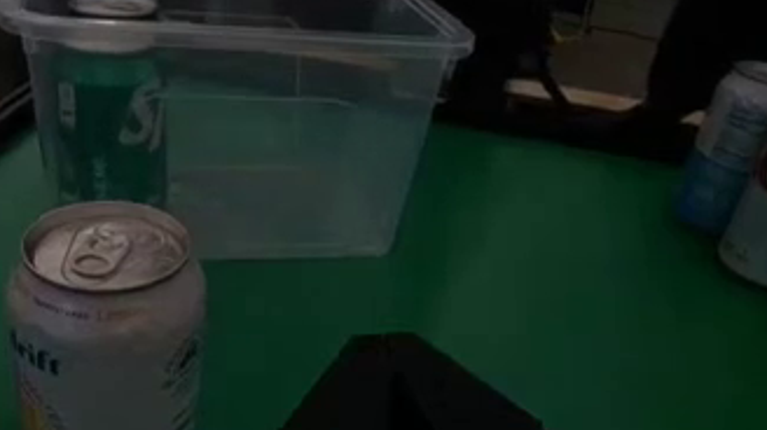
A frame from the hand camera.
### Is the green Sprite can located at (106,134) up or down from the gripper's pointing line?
The gripper should go down.

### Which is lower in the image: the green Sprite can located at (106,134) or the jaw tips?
The jaw tips are lower in the image.

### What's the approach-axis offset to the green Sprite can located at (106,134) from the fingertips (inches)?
11.8 inches along the approach axis.

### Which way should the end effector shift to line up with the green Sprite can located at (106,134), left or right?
Left for the green Sprite can located at (106,134).

